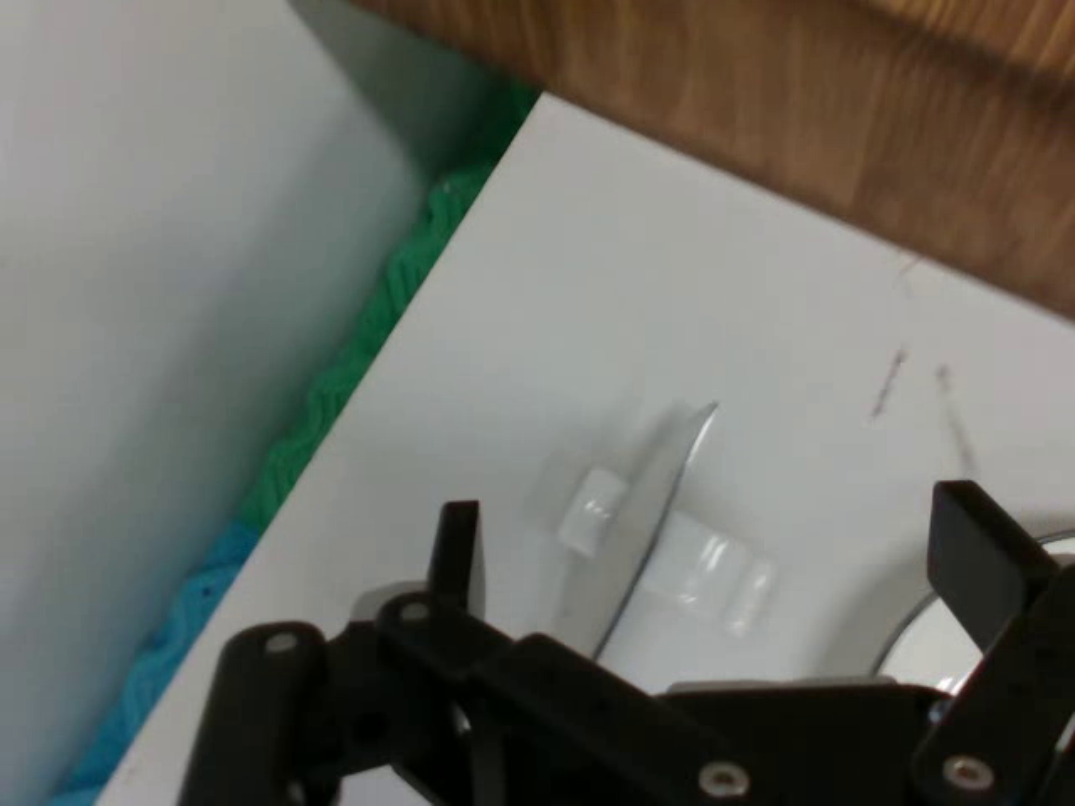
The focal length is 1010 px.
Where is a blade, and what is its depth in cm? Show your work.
Location: (598, 591)
Edges: (617, 512), (659, 533)
Size in the image = sqrt((659 - 617)^2 + (533 - 512)^2) = 47 px
Real size ≈ 1.8 cm
Distance from the camera = focal length * real size / size in the image = 1010 * 1.8 / 47 = 38.7 cm
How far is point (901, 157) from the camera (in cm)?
32.8
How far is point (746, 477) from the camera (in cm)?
38.6
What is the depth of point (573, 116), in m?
0.433
